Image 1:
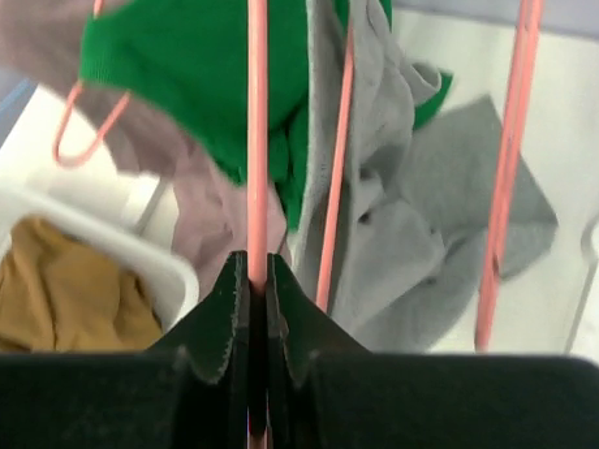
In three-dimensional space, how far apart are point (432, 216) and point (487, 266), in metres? 0.074m
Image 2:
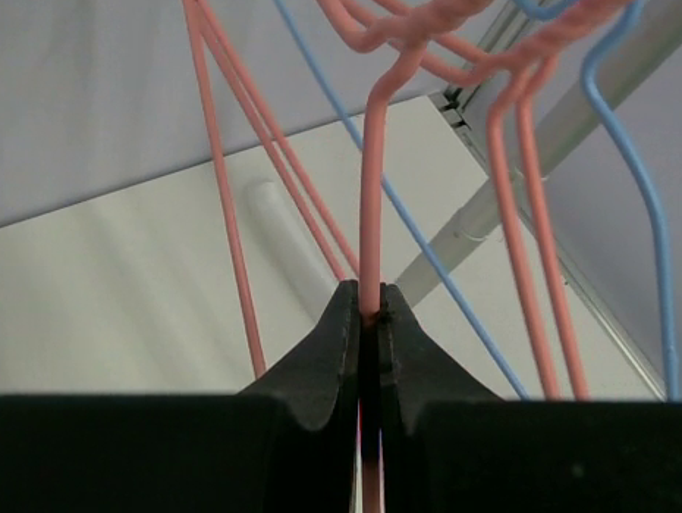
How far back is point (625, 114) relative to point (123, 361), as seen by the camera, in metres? 0.132m
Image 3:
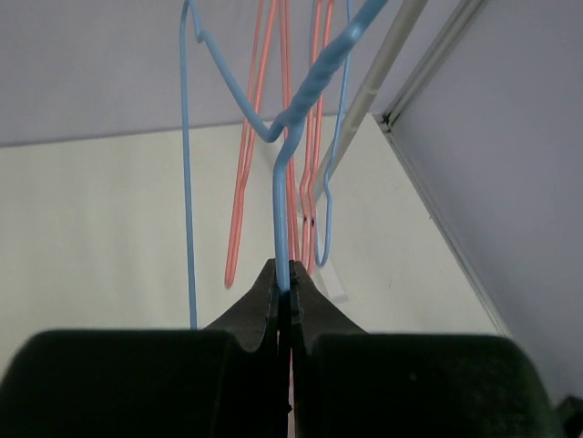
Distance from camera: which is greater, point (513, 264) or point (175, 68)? Point (513, 264)
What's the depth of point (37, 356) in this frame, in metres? 0.032m
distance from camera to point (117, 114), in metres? 0.604m
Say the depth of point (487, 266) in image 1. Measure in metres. 0.534m
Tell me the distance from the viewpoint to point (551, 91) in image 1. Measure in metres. 0.591m
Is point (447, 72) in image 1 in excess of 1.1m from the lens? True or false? False
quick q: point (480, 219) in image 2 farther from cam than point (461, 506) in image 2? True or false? True
